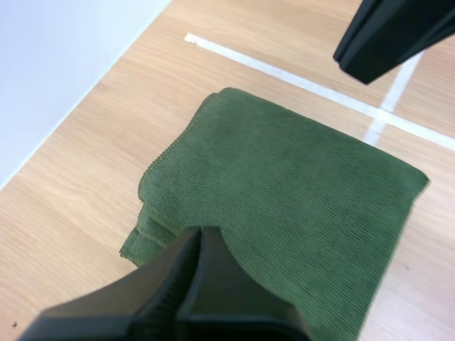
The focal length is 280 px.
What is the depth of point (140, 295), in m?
0.063
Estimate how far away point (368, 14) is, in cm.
12.5
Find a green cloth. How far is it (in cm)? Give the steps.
Position in the image: (308, 204)
Edge pixels: (154, 162), (387, 262)
Size in pixels = √((387 - 154)² + (262 - 162)²) = 254 px
Actual size ≈ 19.8 cm
Distance = focal length · actual size / size in pixels = 280 · 19.8 / 254 = 21.8 cm
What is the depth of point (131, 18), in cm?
33.1
